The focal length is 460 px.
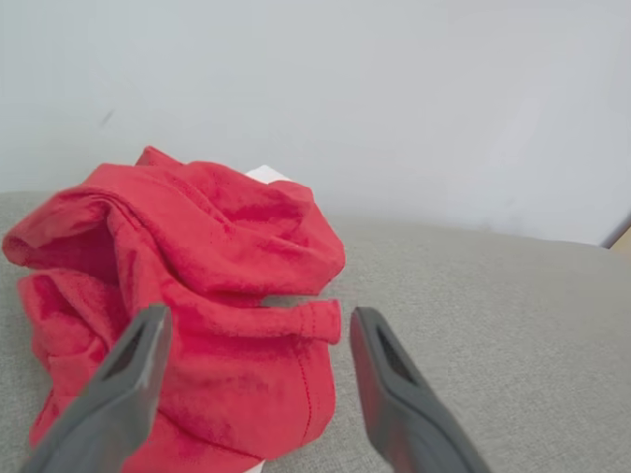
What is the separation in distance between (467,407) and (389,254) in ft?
0.523

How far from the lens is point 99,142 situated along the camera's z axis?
0.445 m

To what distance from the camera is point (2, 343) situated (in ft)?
0.669

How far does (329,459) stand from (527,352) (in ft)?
0.698

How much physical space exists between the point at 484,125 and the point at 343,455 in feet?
1.892

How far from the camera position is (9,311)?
0.219 m

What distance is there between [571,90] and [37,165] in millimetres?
713

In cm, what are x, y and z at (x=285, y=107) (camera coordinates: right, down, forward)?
(-3.5, -14.1, 51.8)

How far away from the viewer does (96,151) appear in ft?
1.474

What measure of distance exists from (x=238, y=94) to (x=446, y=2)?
247 millimetres

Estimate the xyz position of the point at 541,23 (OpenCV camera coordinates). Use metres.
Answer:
(0.274, -0.259, 0.608)

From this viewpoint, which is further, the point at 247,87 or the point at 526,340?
the point at 247,87

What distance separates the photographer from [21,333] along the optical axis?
21.0 cm

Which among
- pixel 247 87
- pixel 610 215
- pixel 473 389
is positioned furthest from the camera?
pixel 610 215

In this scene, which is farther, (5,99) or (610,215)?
(610,215)

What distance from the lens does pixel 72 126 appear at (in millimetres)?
423

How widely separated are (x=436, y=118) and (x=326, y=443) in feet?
1.672

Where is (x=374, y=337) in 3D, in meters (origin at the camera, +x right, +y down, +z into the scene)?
(0.012, 0.021, 0.093)

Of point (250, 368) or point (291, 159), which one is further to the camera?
point (291, 159)

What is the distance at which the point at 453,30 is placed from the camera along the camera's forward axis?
1.828 feet

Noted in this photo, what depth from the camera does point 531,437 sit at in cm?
26.9

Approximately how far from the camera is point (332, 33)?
491mm

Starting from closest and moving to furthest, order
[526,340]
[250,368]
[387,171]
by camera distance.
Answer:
[250,368] < [526,340] < [387,171]
